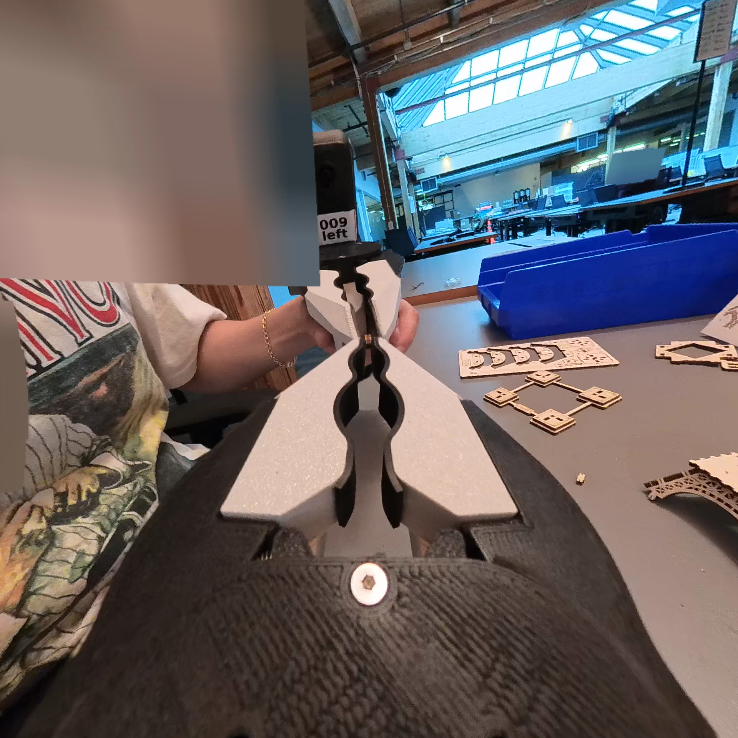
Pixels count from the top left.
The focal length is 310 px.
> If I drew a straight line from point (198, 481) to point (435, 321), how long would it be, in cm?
61.0 centimeters
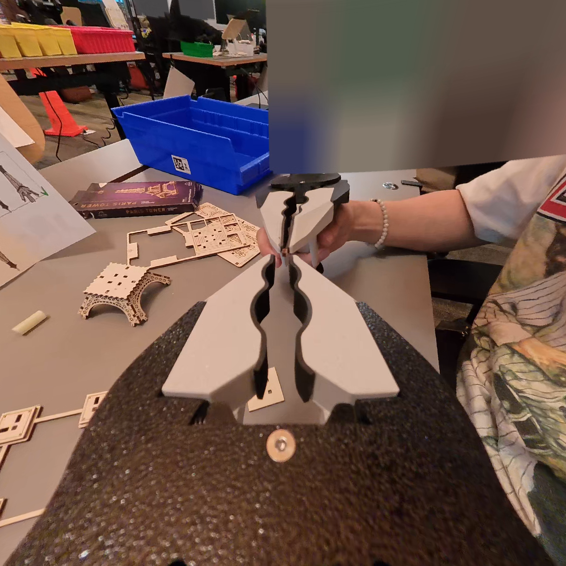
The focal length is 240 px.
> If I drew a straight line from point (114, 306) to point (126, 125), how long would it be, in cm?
40.3 centimeters
